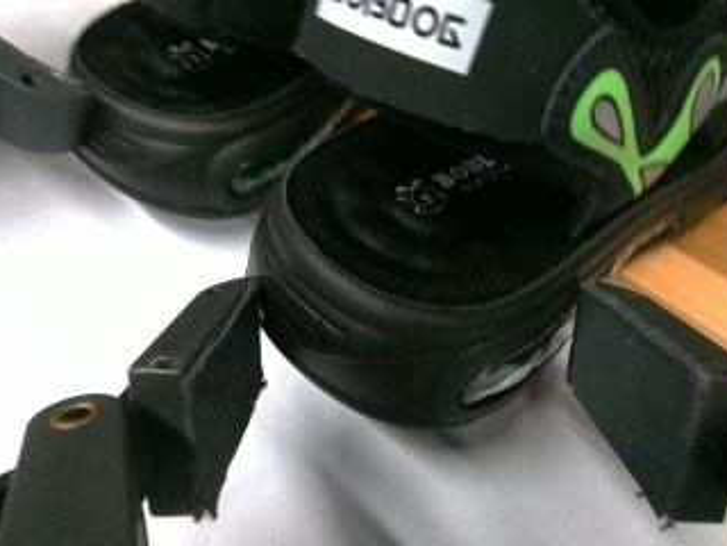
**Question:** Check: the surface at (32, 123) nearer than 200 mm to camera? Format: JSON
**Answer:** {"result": true}

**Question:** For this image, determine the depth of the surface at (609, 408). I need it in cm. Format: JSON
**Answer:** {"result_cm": 8.3}

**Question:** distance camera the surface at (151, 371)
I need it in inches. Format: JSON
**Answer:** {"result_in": 2.5}

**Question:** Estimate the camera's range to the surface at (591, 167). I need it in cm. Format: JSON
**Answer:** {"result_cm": 9.8}

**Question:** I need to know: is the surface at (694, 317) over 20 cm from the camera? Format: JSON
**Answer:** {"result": false}

